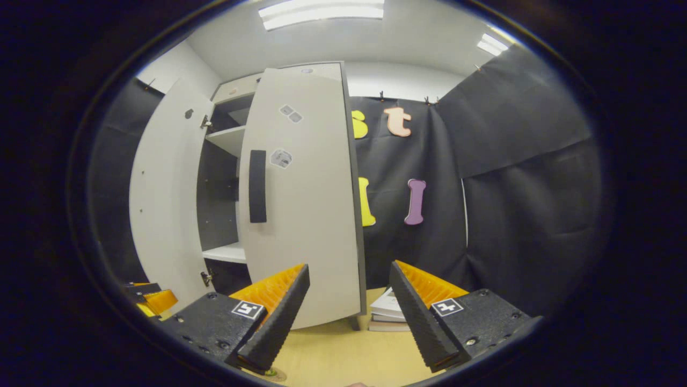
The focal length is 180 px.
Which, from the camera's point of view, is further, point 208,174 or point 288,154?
point 208,174

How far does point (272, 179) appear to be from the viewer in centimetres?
34.9

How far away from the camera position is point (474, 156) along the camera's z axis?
0.77 meters

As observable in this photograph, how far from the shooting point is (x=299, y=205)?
363mm

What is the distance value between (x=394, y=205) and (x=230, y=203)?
83.1 cm

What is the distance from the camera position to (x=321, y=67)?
1.449ft

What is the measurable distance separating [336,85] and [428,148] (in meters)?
0.79

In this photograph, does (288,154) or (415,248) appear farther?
(415,248)

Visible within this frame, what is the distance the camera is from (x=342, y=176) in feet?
1.31

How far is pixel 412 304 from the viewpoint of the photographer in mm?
83

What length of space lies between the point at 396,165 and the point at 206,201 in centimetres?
96.4

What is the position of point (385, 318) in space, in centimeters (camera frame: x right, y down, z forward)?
(16.0, 53.7, 50.6)

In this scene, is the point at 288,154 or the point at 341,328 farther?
the point at 341,328

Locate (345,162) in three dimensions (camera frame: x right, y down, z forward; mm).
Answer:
(1, -95, 405)

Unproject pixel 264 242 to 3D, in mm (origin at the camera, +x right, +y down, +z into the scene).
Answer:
(-170, 108, 328)

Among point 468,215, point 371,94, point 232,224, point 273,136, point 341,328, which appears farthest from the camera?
point 371,94

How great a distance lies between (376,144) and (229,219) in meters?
0.91

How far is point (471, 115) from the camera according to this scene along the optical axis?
2.385ft

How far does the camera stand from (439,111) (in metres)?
1.01

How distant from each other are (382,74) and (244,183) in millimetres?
1600

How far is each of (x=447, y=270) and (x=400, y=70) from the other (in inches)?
78.23

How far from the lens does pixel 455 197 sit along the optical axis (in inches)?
35.49

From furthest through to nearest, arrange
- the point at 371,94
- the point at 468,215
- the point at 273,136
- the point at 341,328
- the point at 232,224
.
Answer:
the point at 371,94 → the point at 468,215 → the point at 232,224 → the point at 341,328 → the point at 273,136
